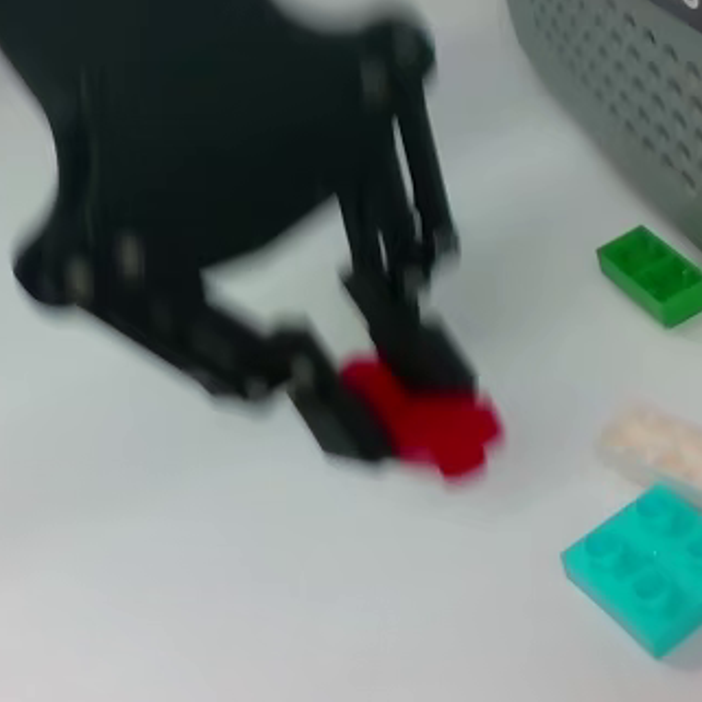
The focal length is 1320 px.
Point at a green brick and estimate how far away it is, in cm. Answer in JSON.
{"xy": [652, 276], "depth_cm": 37.0}
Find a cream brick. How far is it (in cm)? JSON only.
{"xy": [670, 453], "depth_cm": 33.0}
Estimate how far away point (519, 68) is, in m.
0.482
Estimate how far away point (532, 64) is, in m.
0.481
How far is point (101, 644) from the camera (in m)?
0.360
